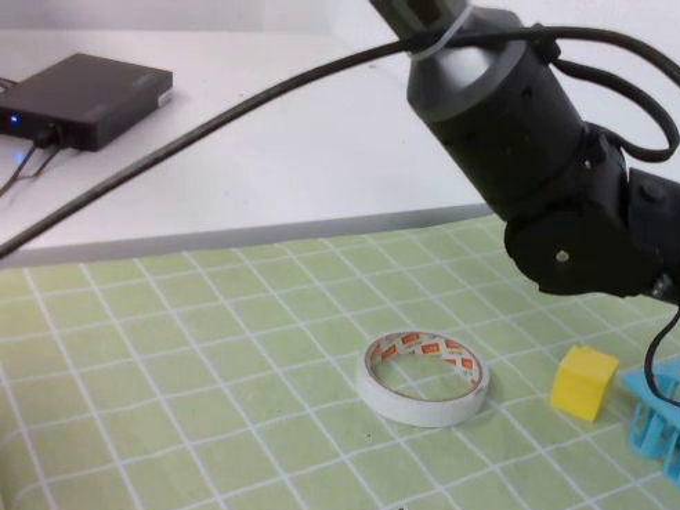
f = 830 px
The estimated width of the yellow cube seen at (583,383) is 0.036 m.
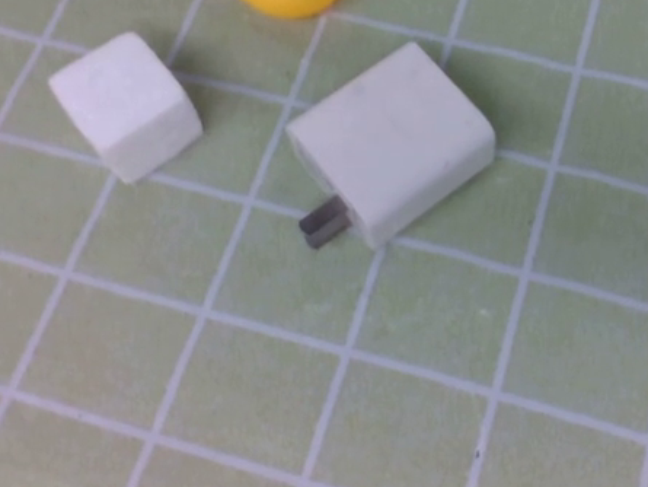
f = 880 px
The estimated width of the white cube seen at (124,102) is 0.035 m.
